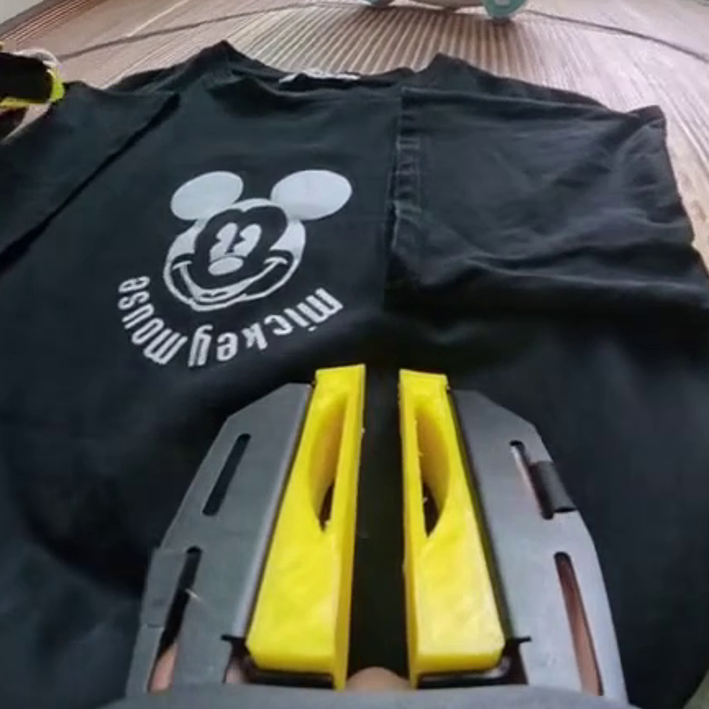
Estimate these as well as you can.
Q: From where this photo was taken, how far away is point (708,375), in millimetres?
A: 200 mm
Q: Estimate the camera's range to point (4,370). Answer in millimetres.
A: 266 mm
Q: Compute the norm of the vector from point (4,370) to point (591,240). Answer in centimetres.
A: 39.4 cm
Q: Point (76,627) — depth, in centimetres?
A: 17.6 cm
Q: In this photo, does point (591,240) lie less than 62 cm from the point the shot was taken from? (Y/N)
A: Y
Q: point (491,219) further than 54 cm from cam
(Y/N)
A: N
